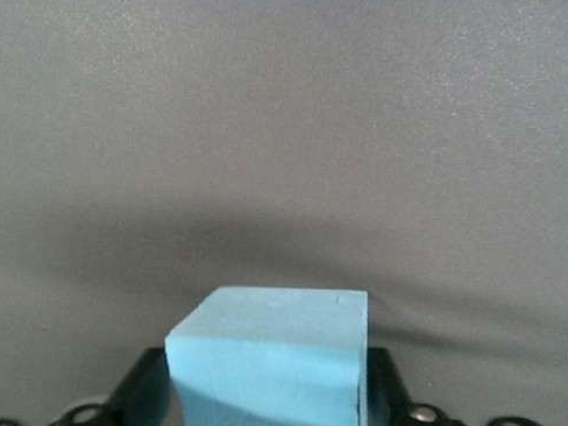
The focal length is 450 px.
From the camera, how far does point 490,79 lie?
6.65 inches

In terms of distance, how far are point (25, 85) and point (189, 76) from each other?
76 millimetres

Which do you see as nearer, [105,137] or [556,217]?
[556,217]

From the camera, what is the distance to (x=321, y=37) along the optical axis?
0.579 ft

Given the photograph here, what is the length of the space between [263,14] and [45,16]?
0.313ft

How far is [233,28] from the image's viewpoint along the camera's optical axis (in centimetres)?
18.1

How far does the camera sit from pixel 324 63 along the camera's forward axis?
0.177 meters

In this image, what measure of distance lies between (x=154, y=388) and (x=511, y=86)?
16.5 centimetres

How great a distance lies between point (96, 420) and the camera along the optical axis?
0.111 m

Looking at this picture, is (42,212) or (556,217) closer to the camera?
(556,217)

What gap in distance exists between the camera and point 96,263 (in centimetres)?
20.1

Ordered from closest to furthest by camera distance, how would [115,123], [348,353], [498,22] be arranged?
1. [348,353]
2. [498,22]
3. [115,123]

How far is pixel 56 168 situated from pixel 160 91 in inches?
2.32

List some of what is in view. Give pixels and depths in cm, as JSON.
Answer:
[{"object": "blue block", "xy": [267, 385], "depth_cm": 12.6}]

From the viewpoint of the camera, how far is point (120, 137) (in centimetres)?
19.3

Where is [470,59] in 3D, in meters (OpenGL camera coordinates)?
(0.071, 0.058, -0.169)

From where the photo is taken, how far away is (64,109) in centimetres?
19.6

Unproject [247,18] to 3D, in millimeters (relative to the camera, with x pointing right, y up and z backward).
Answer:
(-15, 78, -180)
